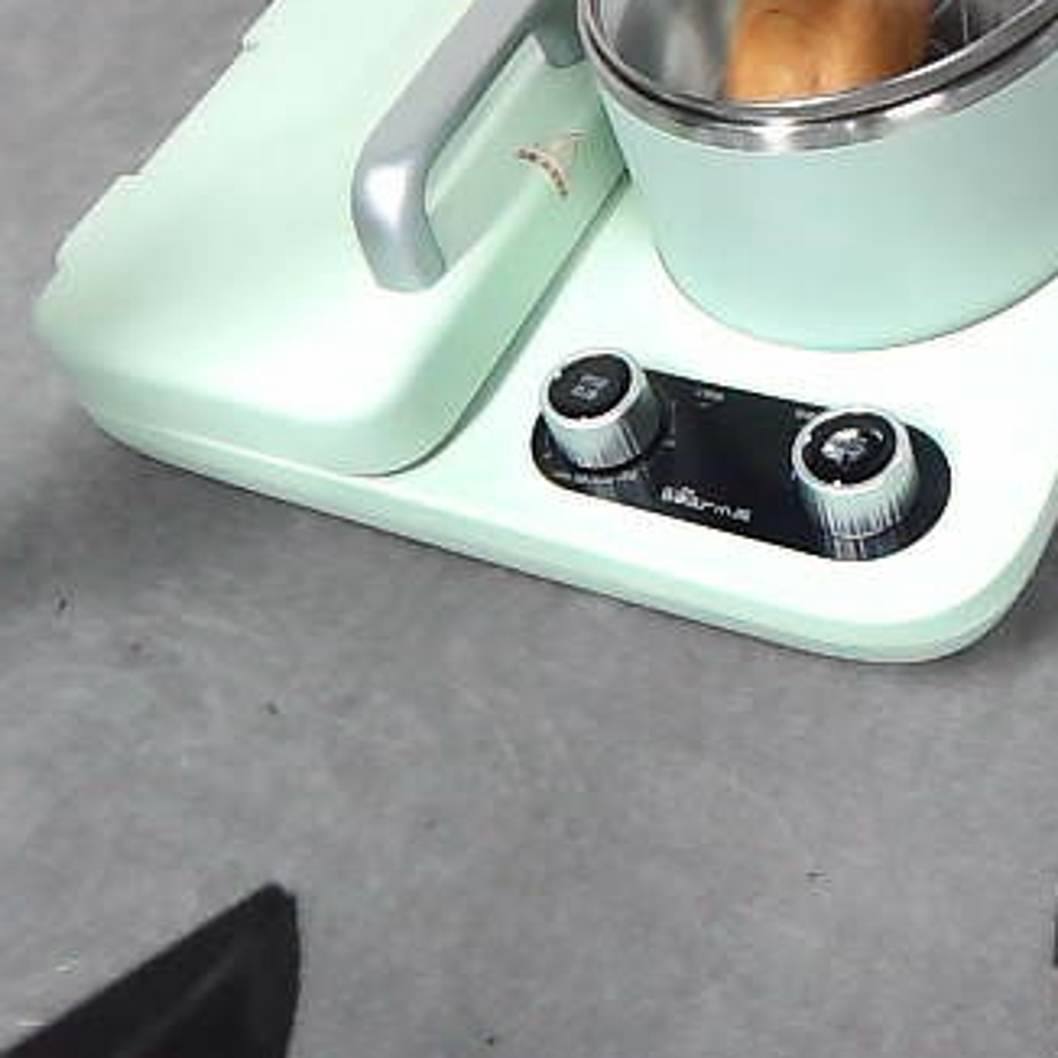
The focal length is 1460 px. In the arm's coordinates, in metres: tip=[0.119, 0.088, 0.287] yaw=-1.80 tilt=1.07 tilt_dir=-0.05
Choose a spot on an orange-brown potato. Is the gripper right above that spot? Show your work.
Orange-brown potato: at (832, 17)
Where the gripper would land: below the image
Offset right in the image ≈ 0.006 m
Offset up in the image ≈ 0.325 m
Image right, in the arm's axes = (cos(yaw), sin(yaw)) = (cos(-1.80), sin(-1.80)) = (-0.227, -0.974)
Image up, in the arm's axes = (-sin(yaw), cos(yaw)) = (0.974, -0.227)
Move = offset right · image right + offset up · image up = 0.006 · (-0.227, -0.974) + 0.325 · (0.974, -0.227) = (0.315, -0.080) m
New position = tip + move = (0.119, 0.088) + (0.315, -0.080) = (0.434, 0.008) m
Distance to move = √(0.315² + (-0.080)²) = 0.325 m
Lined up (within 0.02 m)? 0.325 ≥ 0.02, so no
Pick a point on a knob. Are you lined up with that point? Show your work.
Knob: at (602, 407)
Where the gripper would land: below the image
Offset right in the image ≈ -0.080 m
Offset up in the image ≈ 0.256 m
Image right, in the arm's axes = (cos(yaw), sin(yaw)) = (cos(-1.80), sin(-1.80)) = (-0.227, -0.974)
Image up, in the arm's axes = (-sin(yaw), cos(yaw)) = (0.974, -0.227)
Move = offset right · image right + offset up · image up = -0.080 · (-0.227, -0.974) + 0.256 · (0.974, -0.227) = (0.268, 0.020) m
New position = tip + move = (0.119, 0.088) + (0.268, 0.020) = (0.387, 0.108) m
Distance to move = √(0.268² + 0.020²) = 0.269 m
Lined up (within 0.02 m)? 0.269 ≥ 0.02, so no
